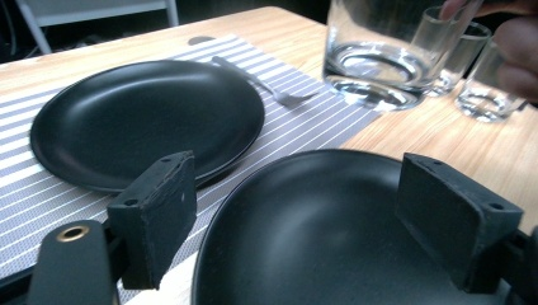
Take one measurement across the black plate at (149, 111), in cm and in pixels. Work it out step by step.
True span ≈ 20.2 cm
Edges: (30, 138), (263, 112)
Span in the image = √((263 − 30)² + (138 − 112)²) = 234 px
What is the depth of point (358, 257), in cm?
18.6
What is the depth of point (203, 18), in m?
2.19
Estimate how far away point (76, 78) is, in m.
0.35
